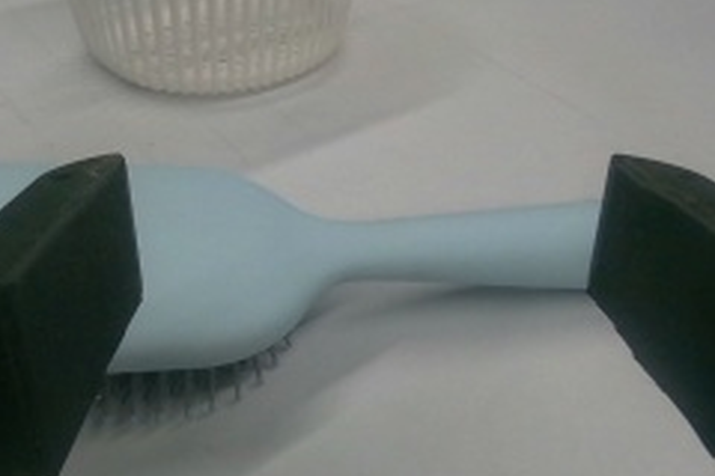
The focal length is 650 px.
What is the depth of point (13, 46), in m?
0.30
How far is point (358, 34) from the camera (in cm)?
34.0
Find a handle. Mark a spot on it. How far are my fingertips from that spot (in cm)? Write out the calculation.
Where the fingertips would meet: at (362, 210), depth: about 10.8 cm
Handle: at (516, 245), depth: about 19.5 cm
Ahead = object depth - fingertip depth = 19.5 - 10.8 = 8.7 cm
Right of the fingertips: about 5.0 cm
Down from the fingertips: about 0.7 cm
Total distance = sqrt(ahead^2 + right^2 + down^2) = sqrt(8.7^2 + 5.0^2 + 0.7^2) = 10.1 cm
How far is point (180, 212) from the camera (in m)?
0.17
